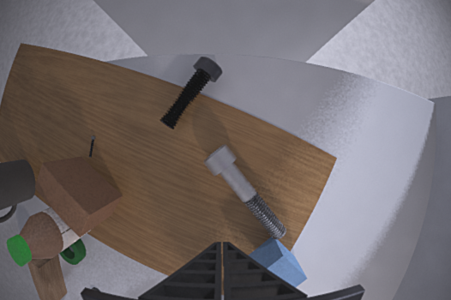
> Camera frame question: should the TCP go up or down to point at the bolt located at (x=192, y=89)? Answer in a sentence.
Pointing the TCP at the bolt located at (x=192, y=89) means moving it in the image up.
> camera view, up or down, to get the fingers pointed at the block located at (x=279, y=261)
Answer in a sentence.
To face the block located at (x=279, y=261) head-on, the arm should shift in its camera frame down.
> Could you estimate how far the block located at (x=279, y=261) is from the camera (cm)? Answer in a sentence.
From where the picture was taken, the block located at (x=279, y=261) is about 19.5 cm away.
> If I wanted my jaws lined up with the bolt located at (x=192, y=89), how far would I slide sideways (cm)? Answer in a sentence.
The arm's lateral step to align the jaws with the bolt located at (x=192, y=89) is 3.1 cm left.
> Q: fingertip offset to the bolt located at (x=243, y=189) in gripper frame (cm)? Answer in a sentence.
The end effector reaches the bolt located at (x=243, y=189) with its fingertips after moving 2.3 cm right, 2.1 cm up and 8.3 cm forward.
> How far forward must the end effector still travel before its fingertips draw even with the bolt located at (x=192, y=89) (cm)? Answer in a sentence.
Depth-wise, along the approach, the bolt located at (x=192, y=89) lies in front of the fingers by 9.0 cm.
